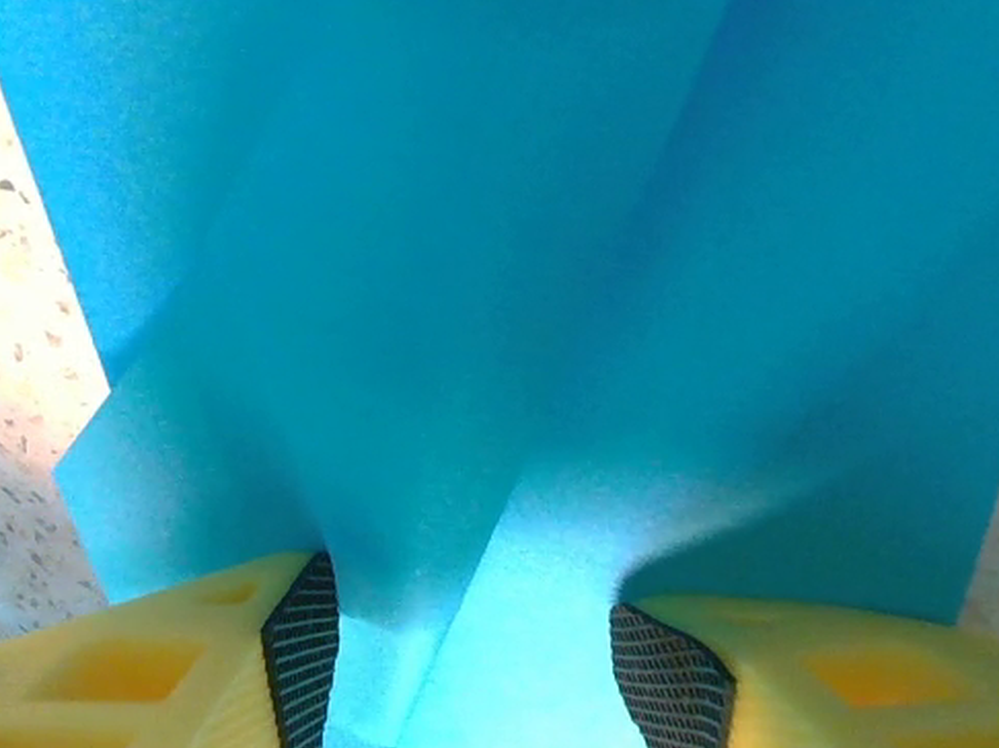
The horizontal offset in the image from the tool tip to the teal paper sheet @ <636, 239> is 1.0 centimeters to the right.
In the gripper frame, the vertical correction needed to align with the teal paper sheet @ <636, 239> is 4.8 centimeters up.
